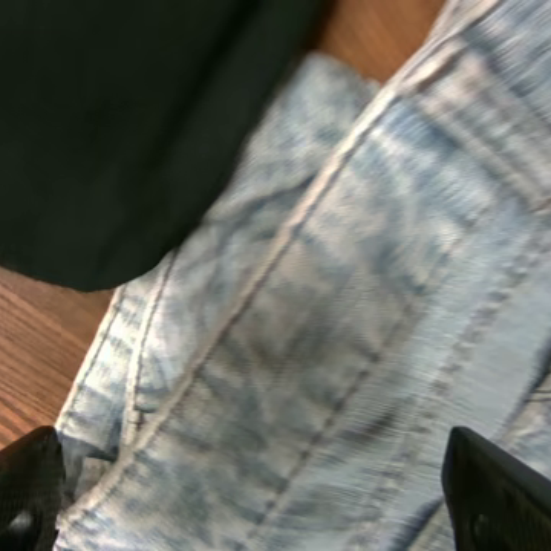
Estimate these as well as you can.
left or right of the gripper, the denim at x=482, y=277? Right
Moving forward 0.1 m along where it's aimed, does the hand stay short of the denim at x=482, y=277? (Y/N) N
